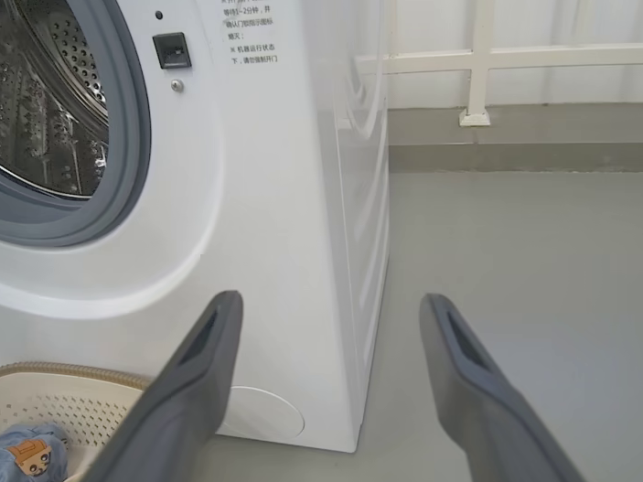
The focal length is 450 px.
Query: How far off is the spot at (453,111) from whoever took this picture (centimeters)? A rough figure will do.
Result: From the lens, the spot at (453,111) is about 114 cm away.
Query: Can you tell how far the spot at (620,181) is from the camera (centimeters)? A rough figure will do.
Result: In this image, the depth of the spot at (620,181) is roughly 92 cm.
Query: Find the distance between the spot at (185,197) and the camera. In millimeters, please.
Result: The z-distance from the camera to the spot at (185,197) is 354 mm.
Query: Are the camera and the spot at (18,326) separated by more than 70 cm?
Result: no
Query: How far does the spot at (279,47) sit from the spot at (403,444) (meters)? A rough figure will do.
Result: A string stretched from the spot at (403,444) to the spot at (279,47) would measure 0.46 m.
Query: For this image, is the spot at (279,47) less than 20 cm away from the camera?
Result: no
